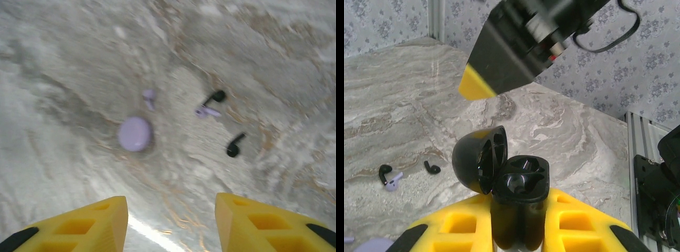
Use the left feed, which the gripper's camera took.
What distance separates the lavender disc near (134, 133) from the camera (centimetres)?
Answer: 28.2 centimetres, roughly.
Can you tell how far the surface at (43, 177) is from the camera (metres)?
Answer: Looks like 0.362 metres.
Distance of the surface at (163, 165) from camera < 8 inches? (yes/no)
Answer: no
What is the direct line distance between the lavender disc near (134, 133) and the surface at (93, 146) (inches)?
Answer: ~3.6 inches
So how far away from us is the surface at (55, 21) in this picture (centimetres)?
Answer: Approximately 43.3 centimetres.
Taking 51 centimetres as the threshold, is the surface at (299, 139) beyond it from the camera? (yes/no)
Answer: no
